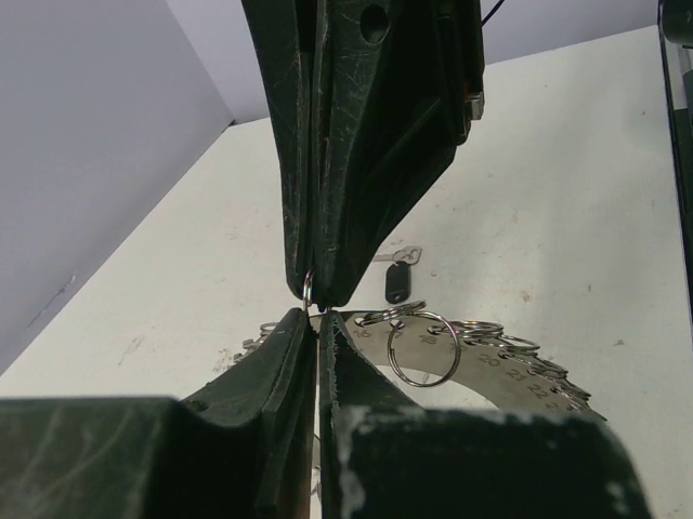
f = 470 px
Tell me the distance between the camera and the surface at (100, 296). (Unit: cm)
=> That's 62.2 centimeters.
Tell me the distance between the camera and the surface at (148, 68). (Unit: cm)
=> That's 80.7 centimeters.
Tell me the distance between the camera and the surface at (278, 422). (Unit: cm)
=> That's 7.1 centimeters.
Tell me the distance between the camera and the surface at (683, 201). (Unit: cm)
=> That's 36.0 centimeters.
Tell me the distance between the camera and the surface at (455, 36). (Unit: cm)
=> That's 15.0 centimeters.
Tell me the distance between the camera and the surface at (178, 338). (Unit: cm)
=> That's 48.3 centimeters.
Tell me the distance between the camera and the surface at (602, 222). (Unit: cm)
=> 37.6 centimeters.
